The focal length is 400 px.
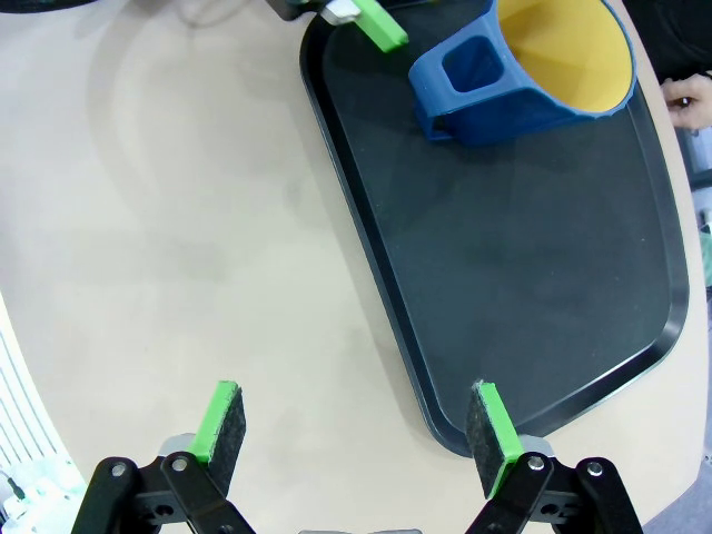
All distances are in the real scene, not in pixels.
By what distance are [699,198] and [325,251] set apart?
171.3cm

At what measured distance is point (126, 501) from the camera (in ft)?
0.228

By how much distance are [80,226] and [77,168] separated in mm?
42

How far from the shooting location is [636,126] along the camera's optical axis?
0.263 metres

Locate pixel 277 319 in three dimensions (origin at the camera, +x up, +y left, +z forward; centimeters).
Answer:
(-2.8, 5.2, 25.4)

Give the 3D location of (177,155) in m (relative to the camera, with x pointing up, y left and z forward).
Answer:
(0.079, 0.118, 0.237)

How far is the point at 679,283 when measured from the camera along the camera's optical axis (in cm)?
27.6

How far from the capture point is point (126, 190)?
236 mm

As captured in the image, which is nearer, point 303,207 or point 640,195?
point 303,207

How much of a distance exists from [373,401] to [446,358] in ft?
0.189

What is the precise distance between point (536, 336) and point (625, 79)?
18.7cm

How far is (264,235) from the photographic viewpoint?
248 mm

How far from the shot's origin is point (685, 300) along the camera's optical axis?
10.75 inches

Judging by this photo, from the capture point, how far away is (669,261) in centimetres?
27.8

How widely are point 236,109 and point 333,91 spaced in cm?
6.4

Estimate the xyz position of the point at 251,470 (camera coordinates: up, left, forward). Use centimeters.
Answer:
(-14.1, 7.7, 26.3)

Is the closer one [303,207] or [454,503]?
[303,207]

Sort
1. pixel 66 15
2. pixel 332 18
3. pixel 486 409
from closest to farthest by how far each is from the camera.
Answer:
pixel 486 409 → pixel 332 18 → pixel 66 15

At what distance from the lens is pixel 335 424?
26.5 centimetres

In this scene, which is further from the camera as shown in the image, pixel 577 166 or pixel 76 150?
pixel 577 166

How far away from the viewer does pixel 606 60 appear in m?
0.147

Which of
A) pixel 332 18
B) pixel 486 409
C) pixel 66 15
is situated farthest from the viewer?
pixel 66 15

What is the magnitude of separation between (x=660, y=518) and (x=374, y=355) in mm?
442
